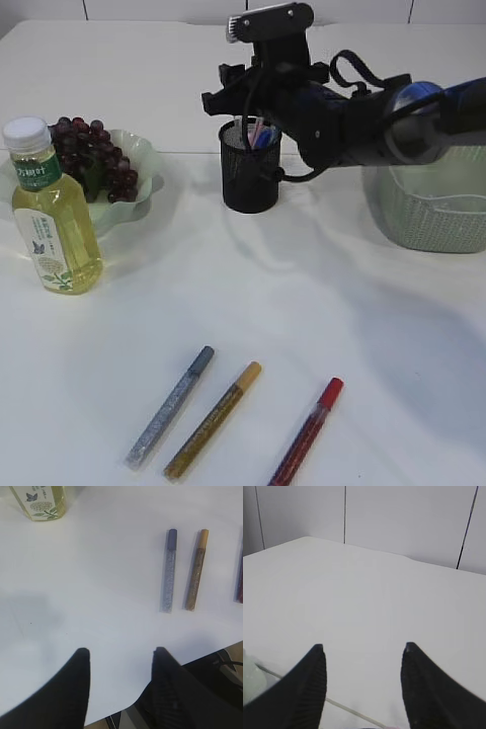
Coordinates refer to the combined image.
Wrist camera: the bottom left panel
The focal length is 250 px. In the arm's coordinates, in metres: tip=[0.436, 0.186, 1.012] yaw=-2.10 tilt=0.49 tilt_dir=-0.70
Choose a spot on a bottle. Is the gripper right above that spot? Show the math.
Bottle: pixel (41, 501)
Where the gripper would land: (103, 639)
Error right in the image ~ -0.085 m
Error up in the image ~ 0.177 m
Image right, in the arm's axes = (cos(yaw), sin(yaw)) = (cos(-2.10), sin(-2.10)) = (-0.505, -0.863)
Image up, in the arm's axes = (-sin(yaw), cos(yaw)) = (0.863, -0.505)
Move = error right * image right + error up * image up = -0.085 * (-0.505, -0.863) + 0.177 * (0.863, -0.505) = (0.196, -0.016) m
Target = tip + move = (0.436, 0.186) + (0.196, -0.016) = (0.632, 0.170) m
Distance to move = sqrt(0.196**2 + (-0.016)**2) = 0.197 m
Lined up (within 0.02 m)? 0.197 >= 0.02, so no
